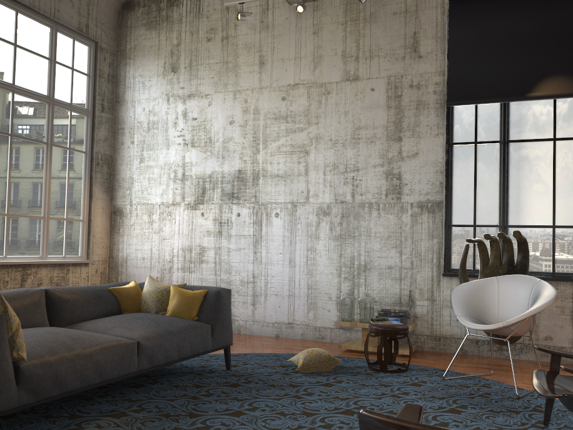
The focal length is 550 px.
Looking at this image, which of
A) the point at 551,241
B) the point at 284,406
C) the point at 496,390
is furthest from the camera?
the point at 551,241

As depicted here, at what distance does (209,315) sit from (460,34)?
465cm

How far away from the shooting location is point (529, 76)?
660 centimetres

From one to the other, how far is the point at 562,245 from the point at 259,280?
390cm

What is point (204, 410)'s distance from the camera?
4.12 m

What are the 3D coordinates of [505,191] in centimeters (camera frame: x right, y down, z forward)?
(265, -29, 670)

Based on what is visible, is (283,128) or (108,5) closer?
(283,128)

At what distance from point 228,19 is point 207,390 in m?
5.66

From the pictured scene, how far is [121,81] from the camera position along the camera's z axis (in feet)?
29.5

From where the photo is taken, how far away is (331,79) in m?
7.59

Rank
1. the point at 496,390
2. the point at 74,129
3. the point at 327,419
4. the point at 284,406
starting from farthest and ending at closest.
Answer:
the point at 74,129 → the point at 496,390 → the point at 284,406 → the point at 327,419

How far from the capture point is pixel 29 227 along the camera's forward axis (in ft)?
24.7

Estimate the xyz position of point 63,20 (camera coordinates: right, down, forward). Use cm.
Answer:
(-318, -277, 802)

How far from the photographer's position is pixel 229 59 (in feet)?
27.0

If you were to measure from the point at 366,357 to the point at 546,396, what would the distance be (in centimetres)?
259

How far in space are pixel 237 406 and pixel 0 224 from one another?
455 centimetres

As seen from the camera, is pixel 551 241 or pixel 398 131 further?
pixel 398 131

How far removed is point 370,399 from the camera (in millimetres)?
4537

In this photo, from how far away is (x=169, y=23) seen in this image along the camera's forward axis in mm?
8689

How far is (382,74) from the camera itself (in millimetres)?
7319

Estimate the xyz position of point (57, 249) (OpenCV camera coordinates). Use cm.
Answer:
(-328, 49, 799)

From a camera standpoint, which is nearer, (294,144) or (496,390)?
(496,390)

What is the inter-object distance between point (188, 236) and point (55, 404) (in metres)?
4.25
